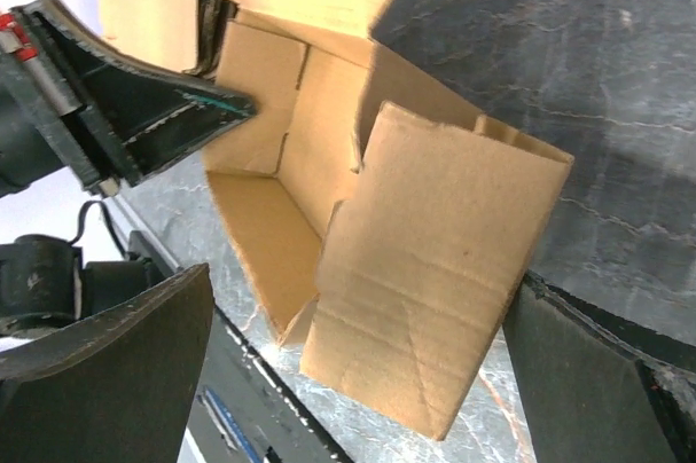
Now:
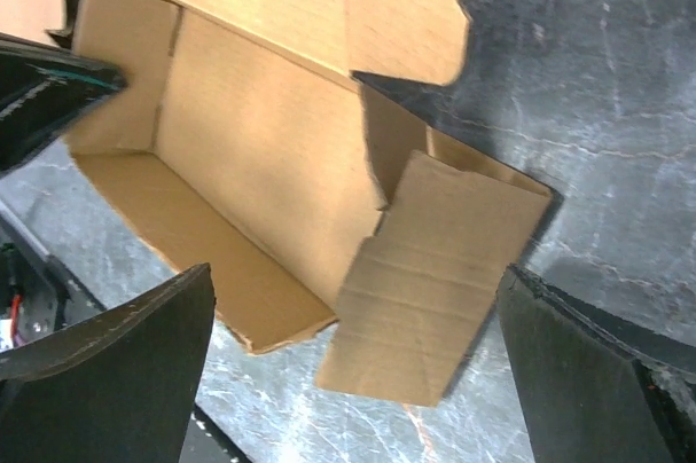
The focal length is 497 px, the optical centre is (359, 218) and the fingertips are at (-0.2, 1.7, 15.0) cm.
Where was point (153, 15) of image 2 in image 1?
[283, 52]
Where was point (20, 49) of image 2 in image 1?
[169, 77]
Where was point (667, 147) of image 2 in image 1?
out of view
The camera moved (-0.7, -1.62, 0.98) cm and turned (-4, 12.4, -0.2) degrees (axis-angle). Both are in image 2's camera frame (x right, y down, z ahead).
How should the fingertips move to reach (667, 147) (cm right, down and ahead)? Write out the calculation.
Same point in image 1: out of view, so can't triangulate
Depth by eye ≈ 13.8 cm
Right of the camera = (x − centre x) × depth / focal length = (667 − 359) × 13.8 / 497 = 8.6 cm
Down from the camera = (y − centre y) × depth / focal length = (147 − 218) × 13.8 / 497 = -2.0 cm
Offset = (right, down, depth) − fingertips = (8.6, -2.0, 13.8) − (-0.2, 1.7, 15.0) = (8.8, -3.7, -1.2) cm
Would the fingertips close on that exact spot? no
